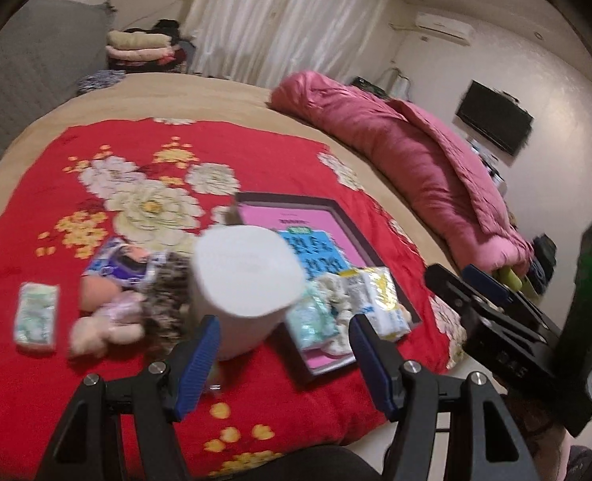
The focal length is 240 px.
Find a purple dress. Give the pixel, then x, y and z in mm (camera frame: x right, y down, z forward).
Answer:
(126, 272), at (-196, 34, 231)

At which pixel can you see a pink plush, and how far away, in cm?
(98, 331), 16.0 cm

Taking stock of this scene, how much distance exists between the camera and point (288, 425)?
0.20 meters

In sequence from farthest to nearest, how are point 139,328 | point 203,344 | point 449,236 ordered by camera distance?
point 449,236 → point 139,328 → point 203,344

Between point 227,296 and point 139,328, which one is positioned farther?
point 139,328

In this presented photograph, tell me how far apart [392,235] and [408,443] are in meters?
0.56

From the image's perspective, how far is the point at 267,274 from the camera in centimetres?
18.9

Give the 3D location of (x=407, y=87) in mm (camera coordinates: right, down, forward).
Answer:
(1487, -2061, 2528)

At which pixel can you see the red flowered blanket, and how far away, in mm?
(249,153), 594 mm

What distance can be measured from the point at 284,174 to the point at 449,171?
1.806ft

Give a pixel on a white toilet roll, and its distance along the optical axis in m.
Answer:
[245, 280], 0.177 m

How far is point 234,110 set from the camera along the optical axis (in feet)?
2.89

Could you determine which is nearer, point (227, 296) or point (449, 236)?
point (227, 296)

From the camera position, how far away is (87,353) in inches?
5.72

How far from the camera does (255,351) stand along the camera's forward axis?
0.25m

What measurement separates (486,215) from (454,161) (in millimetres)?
216

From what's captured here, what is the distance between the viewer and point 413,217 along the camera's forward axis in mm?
737

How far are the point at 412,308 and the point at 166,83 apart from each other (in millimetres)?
1458

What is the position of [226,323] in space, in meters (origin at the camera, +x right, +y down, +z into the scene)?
(-0.050, 0.059, 0.162)

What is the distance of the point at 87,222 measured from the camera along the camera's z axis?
0.883ft

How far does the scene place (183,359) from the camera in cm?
7.6

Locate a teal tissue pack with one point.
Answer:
[35, 321]
